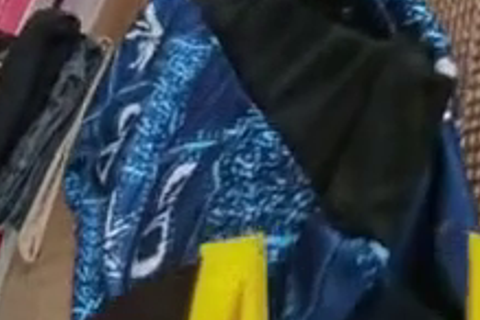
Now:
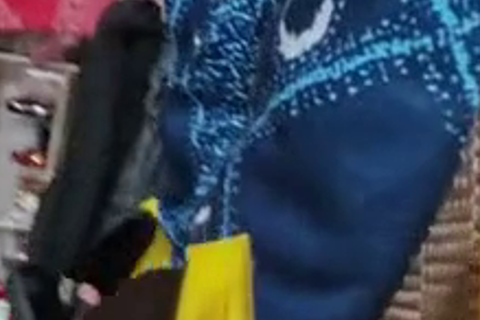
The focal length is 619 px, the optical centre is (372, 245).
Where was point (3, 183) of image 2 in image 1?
out of view
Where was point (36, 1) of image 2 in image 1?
out of view
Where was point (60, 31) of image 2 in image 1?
out of view
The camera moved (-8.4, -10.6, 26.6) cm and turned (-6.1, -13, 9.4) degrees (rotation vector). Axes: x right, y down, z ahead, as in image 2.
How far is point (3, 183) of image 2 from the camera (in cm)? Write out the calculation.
Match in image 1: out of view, so can't triangulate
Estimated depth ≈ 253.4 cm
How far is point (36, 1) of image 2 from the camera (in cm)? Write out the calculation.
Match in image 1: out of view, so can't triangulate
Estimated depth ≈ 221.7 cm
